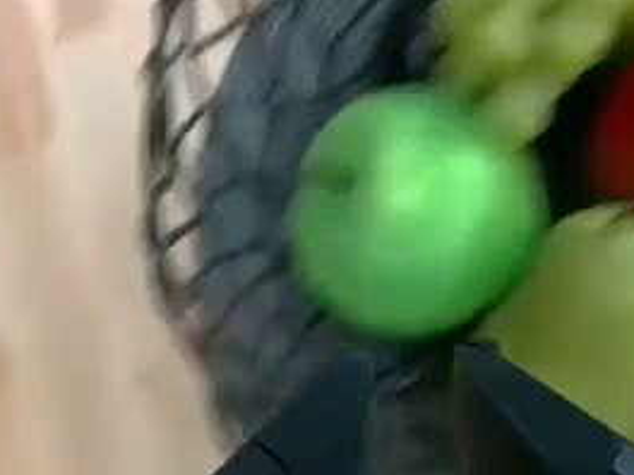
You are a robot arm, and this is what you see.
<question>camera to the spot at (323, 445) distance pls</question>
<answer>Maybe 74 mm.</answer>
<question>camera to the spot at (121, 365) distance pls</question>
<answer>Maybe 320 mm.</answer>
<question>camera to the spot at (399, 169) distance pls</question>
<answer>Maybe 234 mm.</answer>
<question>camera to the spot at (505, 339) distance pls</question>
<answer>Maybe 227 mm.</answer>
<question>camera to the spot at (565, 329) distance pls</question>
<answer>Maybe 210 mm.</answer>
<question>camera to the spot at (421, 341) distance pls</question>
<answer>Maybe 246 mm.</answer>
